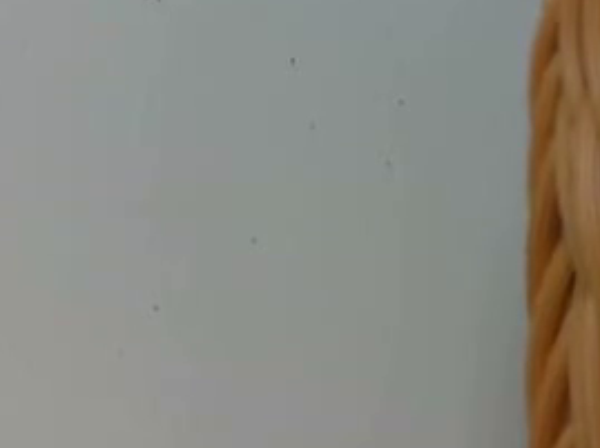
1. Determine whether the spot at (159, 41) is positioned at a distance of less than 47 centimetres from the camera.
Yes.
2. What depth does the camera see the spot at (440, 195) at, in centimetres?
29.2 centimetres.
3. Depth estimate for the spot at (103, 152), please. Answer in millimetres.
251 millimetres.
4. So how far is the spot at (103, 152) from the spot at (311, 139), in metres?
0.047 metres.
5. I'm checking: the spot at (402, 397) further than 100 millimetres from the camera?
Yes.
